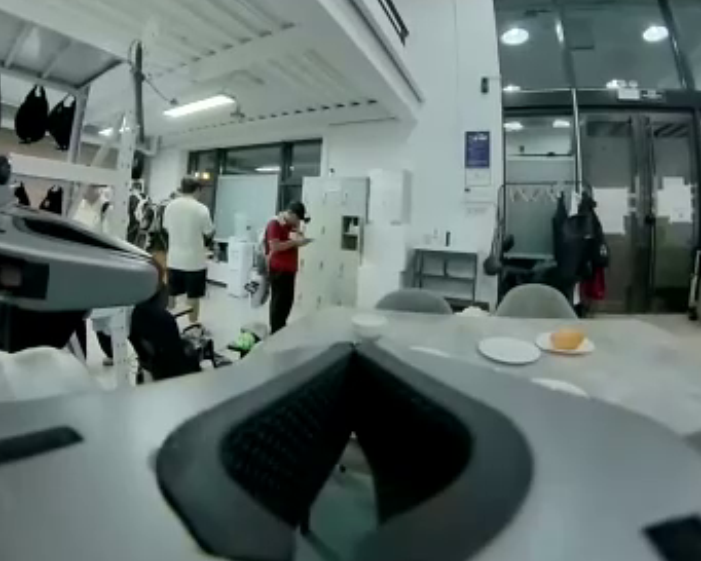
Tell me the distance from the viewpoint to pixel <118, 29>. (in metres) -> Maybe 1.686 m.
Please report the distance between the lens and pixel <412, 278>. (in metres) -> It's roughly 3.609 m from the lens.
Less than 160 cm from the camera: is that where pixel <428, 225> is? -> nope
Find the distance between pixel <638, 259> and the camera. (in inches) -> Depth: 111.2 in.
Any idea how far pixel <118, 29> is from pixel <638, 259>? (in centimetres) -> 586.5 cm
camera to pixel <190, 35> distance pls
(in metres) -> Its depth is about 1.944 m.
